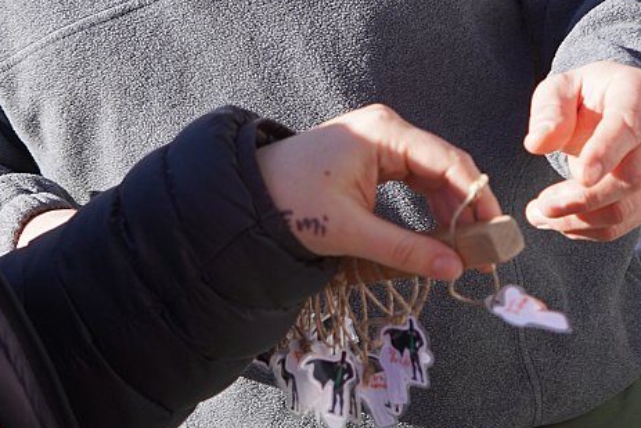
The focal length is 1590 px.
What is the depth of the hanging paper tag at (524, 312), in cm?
194.7
